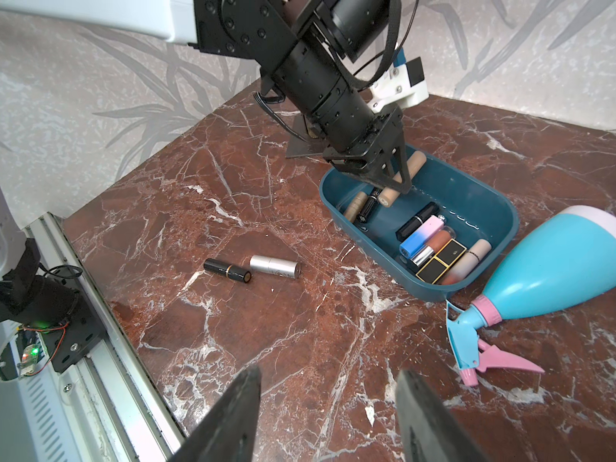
(1) Judging by the picture, is the gripper right of the storage box at pixel (474, 195) or left of it?
Solution: left
(2) In this wrist-camera shot, is the black lipstick at pixel (227, 270) to the right or the left of the blue spray bottle at pixel (557, 264)?
Solution: left
(3) To reach the silver lipstick at pixel (275, 266), which is stationary, would the blue spray bottle at pixel (557, 264) move closer to the camera or farther from the camera?
Solution: farther
(4) Moving the silver lipstick at pixel (275, 266) toward the storage box at pixel (474, 195): is that a move to the left or to the right in this view?
Solution: right
(5) Looking at the blue spray bottle at pixel (557, 264), would the black lipstick at pixel (227, 270) have to come closer to the camera or go farther from it to end up there?
Solution: closer
